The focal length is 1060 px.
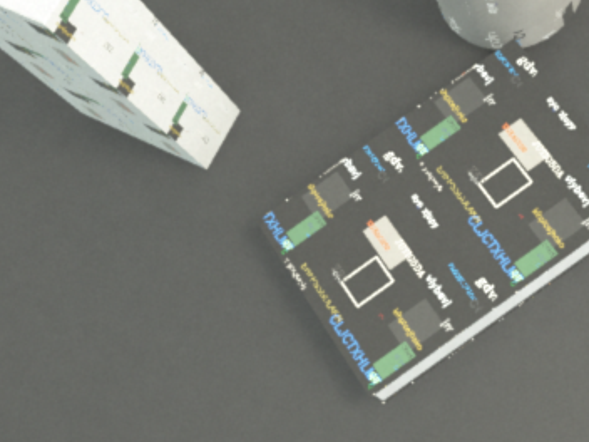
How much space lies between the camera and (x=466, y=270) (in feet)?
1.79

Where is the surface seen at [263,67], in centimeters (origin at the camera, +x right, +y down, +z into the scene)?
(-1.8, -9.4, 65.5)

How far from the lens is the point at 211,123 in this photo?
0.63 meters

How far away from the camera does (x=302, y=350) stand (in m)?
0.59

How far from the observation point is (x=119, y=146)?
0.67 meters

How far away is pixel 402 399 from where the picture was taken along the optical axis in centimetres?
56.2

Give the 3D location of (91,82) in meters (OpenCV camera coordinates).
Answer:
(-0.104, -0.071, 0.565)

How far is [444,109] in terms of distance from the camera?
0.58 metres

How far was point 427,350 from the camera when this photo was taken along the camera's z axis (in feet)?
1.77

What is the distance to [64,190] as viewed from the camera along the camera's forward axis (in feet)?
2.21

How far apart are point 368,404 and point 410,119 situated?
15.7 centimetres
